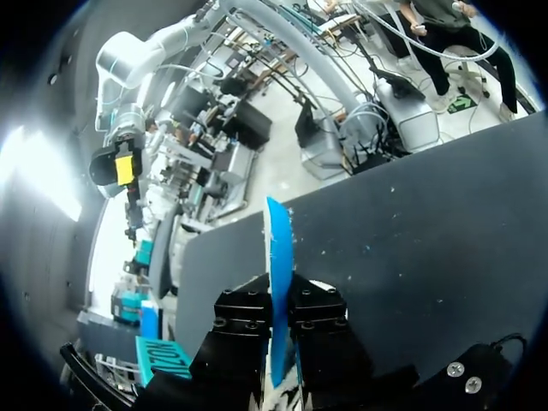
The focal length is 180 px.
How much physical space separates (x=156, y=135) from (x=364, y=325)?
2.009 meters

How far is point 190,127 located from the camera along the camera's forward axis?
193.8 cm

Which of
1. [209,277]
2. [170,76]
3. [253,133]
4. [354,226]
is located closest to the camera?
[354,226]

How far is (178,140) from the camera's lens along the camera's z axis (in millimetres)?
1814

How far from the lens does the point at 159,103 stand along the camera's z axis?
386.2 cm

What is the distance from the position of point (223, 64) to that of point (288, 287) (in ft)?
17.223

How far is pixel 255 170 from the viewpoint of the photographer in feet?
6.713

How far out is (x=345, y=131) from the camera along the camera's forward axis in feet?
2.636

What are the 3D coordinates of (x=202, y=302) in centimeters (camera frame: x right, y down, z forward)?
(-18.8, 22.6, 37.4)

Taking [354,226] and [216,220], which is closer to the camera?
[354,226]

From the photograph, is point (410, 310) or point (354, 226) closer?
point (410, 310)

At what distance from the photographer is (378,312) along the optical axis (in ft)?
0.421

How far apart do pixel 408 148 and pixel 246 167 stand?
5.486 ft

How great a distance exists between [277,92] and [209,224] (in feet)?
7.965

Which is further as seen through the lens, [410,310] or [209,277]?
[209,277]

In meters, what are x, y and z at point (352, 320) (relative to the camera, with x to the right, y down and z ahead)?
(0.072, 0.108, 0.143)

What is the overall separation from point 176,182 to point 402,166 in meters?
4.202

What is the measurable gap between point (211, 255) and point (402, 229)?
40.0 cm

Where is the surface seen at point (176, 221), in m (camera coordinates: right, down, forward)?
(-0.726, 0.077, 1.140)

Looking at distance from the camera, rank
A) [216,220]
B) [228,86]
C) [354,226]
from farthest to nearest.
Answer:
[228,86], [216,220], [354,226]

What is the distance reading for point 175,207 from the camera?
121.2cm

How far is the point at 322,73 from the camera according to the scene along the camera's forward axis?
0.618 metres

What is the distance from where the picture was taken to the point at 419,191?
139mm
